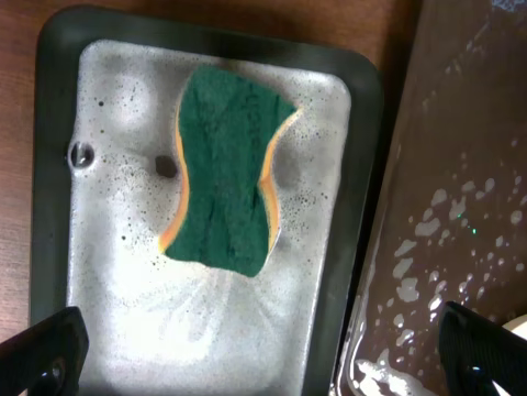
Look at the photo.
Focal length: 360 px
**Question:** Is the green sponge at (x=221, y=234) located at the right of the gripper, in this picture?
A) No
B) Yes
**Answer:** A

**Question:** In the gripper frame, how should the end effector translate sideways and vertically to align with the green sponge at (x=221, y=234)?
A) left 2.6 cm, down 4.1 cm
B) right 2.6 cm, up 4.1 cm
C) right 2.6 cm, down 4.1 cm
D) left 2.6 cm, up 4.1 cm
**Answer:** A

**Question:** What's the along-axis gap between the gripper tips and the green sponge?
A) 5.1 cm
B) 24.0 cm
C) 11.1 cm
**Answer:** C

